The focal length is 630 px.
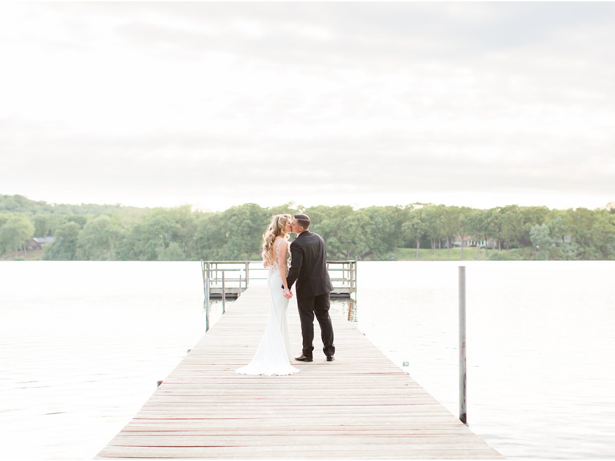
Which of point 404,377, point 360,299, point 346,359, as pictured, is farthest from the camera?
point 360,299

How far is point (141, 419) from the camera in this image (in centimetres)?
558

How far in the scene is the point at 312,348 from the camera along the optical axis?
853cm

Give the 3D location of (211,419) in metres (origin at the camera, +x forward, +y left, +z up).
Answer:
(5.59, 0.84, -1.67)

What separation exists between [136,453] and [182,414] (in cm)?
115

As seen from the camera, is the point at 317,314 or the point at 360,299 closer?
the point at 317,314

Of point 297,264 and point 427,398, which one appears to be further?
point 297,264

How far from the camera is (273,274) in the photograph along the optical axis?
8.14 metres

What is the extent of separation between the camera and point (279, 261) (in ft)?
26.1

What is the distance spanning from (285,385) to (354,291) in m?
22.2

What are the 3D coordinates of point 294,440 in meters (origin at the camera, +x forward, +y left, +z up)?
(5.01, 0.10, -1.66)

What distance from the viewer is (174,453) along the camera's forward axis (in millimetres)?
4603

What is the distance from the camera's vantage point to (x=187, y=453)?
4.64 m

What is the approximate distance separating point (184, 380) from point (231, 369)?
3.02 feet

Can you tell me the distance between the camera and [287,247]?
799 cm

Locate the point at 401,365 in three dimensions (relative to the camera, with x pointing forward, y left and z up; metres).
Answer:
(14.41, -2.13, -3.06)

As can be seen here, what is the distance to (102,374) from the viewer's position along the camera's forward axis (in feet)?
44.4

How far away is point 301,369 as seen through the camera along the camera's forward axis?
8101mm

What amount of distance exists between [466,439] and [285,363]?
10.4 ft

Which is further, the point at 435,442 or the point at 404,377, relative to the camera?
the point at 404,377

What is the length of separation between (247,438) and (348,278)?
24.3 metres

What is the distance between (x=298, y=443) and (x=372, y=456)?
62cm

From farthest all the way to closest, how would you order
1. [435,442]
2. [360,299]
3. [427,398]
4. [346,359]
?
[360,299], [346,359], [427,398], [435,442]
